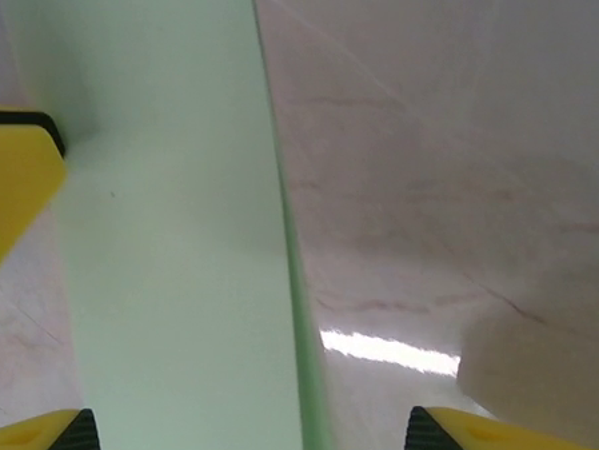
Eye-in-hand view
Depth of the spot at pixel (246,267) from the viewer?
4.9 in
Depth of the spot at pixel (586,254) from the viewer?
3.3 in
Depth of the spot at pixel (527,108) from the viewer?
3.3 in
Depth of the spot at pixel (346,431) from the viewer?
4.8 in
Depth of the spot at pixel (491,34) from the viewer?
3.3 in
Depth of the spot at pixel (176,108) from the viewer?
4.9 in
